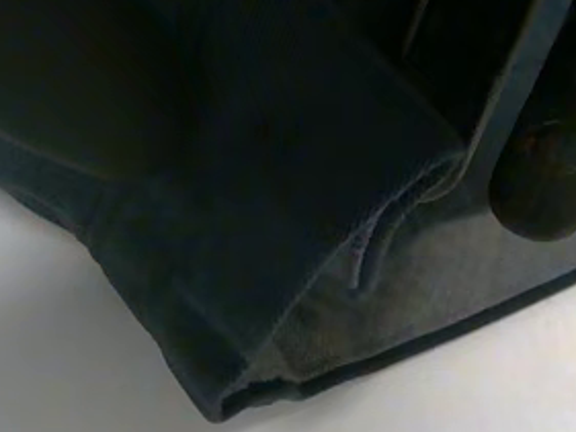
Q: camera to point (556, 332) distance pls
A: 8.7 inches
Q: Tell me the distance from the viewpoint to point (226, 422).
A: 6.5 inches
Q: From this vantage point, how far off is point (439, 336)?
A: 7.9 inches
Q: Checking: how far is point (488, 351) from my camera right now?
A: 8.1 inches
